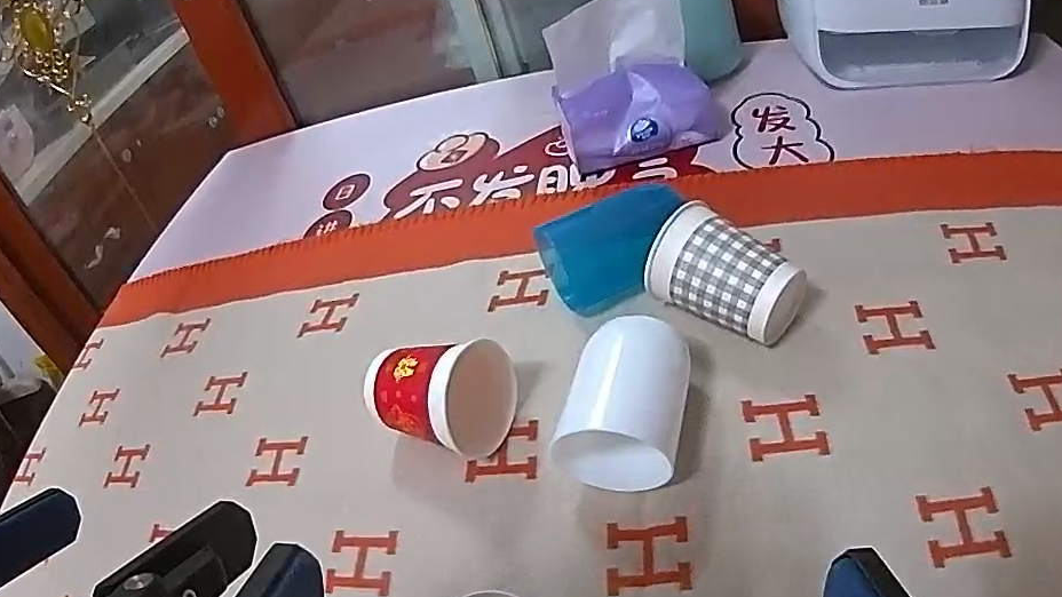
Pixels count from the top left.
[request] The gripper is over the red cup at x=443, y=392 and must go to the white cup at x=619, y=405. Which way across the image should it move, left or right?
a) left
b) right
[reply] b) right
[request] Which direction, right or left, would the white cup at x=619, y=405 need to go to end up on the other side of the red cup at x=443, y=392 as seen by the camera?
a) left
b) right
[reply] a) left
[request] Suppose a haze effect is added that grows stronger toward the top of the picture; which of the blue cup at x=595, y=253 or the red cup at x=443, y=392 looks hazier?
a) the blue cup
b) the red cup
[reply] a) the blue cup
